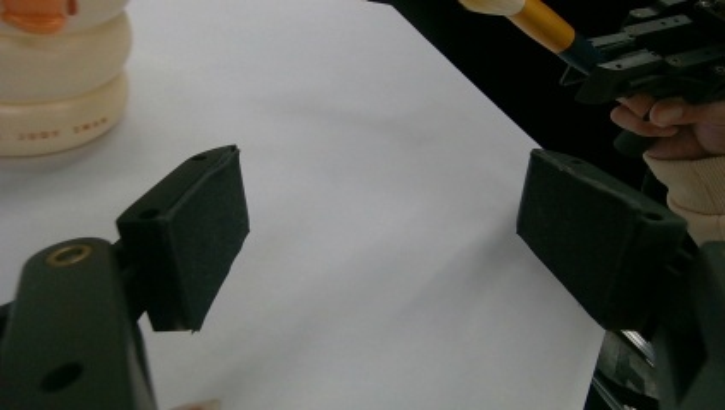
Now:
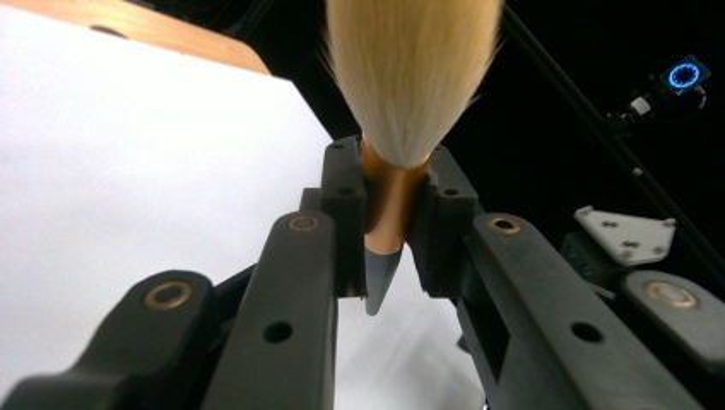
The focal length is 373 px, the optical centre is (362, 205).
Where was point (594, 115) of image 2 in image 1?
out of view
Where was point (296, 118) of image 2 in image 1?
[402, 36]
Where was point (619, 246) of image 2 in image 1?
out of view
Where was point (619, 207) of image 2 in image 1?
out of view
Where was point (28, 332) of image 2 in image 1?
[271, 163]
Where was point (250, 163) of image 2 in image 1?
[375, 70]
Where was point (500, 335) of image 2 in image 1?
on the gripper
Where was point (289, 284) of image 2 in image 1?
on the gripper
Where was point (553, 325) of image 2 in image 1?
on the gripper
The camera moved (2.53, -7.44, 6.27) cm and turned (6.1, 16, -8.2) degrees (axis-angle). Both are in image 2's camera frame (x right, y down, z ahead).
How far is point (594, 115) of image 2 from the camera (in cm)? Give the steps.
Match in image 1: out of view, so can't triangulate
Depth: about 100.8 cm
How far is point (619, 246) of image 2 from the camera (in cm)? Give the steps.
Match in image 1: out of view, so can't triangulate
Depth: about 25.5 cm
